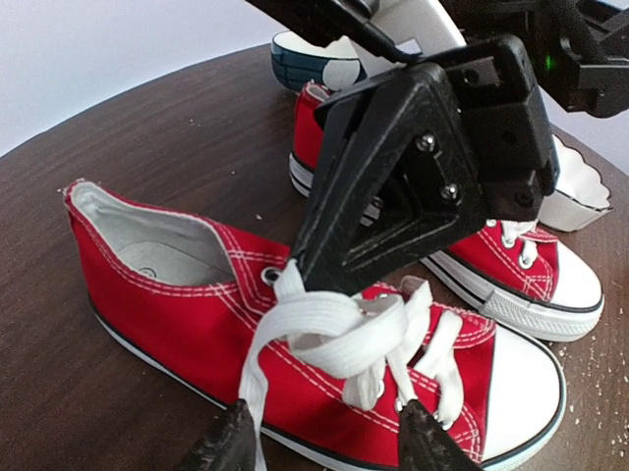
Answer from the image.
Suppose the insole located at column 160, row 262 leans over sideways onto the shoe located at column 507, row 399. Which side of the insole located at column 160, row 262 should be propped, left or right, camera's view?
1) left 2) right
2
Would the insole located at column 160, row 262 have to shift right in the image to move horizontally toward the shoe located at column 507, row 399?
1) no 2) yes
2
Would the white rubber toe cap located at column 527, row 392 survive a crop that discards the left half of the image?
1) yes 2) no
1
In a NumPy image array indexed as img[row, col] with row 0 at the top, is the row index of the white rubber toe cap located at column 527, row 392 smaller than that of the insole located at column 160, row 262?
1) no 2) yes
1
